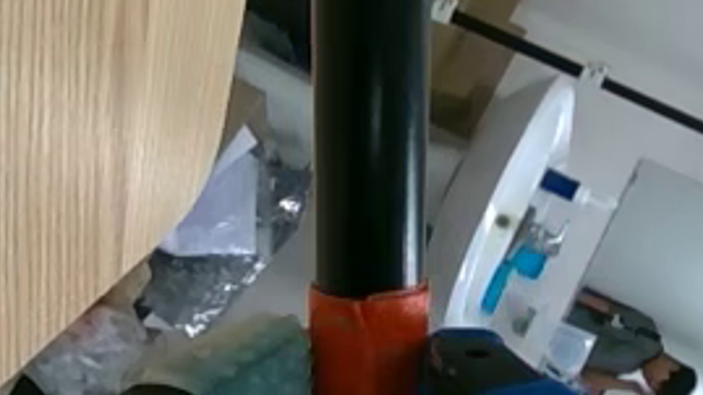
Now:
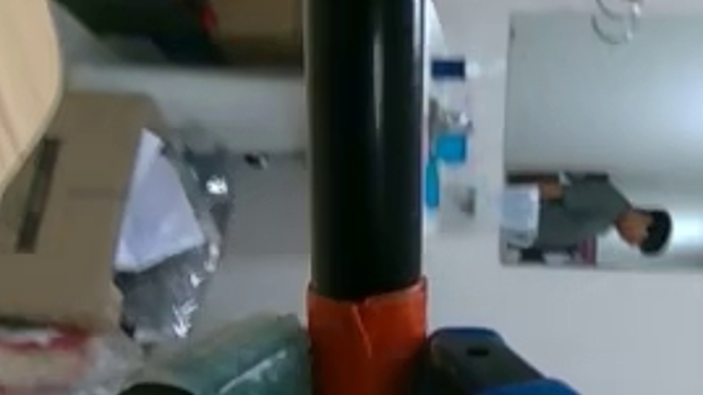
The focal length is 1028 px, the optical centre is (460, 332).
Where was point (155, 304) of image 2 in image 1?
[178, 296]
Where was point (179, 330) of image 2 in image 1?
[190, 331]
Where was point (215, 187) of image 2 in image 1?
[287, 203]
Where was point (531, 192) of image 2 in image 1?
[587, 338]
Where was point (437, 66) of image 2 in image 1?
[548, 179]
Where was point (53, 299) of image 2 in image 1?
hidden
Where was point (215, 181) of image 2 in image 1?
[290, 199]
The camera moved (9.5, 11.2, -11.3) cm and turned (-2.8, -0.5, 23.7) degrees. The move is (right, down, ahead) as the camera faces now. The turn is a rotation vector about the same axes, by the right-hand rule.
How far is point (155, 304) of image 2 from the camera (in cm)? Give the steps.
In image 1: (178, 296)
Lens distortion: small
Without the rotation = (178, 296) rotated by (2.8, 0.5, -23.7) degrees = (186, 362)
Parallax in y = 362 - 304 = 58 px
Pixels from centre = 362 - 332 = 30 px
Depth = (focal length * move down - pixels from centre * move ahead) / parallax = (1028 * 11.2 - 30 * (-11.3)) / 58 = (11513.6 - (-339)) / 58 = 11852.6 / 58 = 204.4 cm
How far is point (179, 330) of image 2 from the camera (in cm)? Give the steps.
In image 1: (190, 331)
Lens distortion: small
Without the rotation = (190, 331) rotated by (2.8, 0.5, -23.7) degrees = (212, 389)
Parallax in y = 389 - 330 = 59 px
Pixels from centre = 389 - 332 = 57 px
Depth = (focal length * move down - pixels from centre * move ahead) / parallax = (1028 * 11.2 - 57 * (-11.3)) / 59 = (11513.6 - (-644.1)) / 59 = 12157.7 / 59 = 206.1 cm
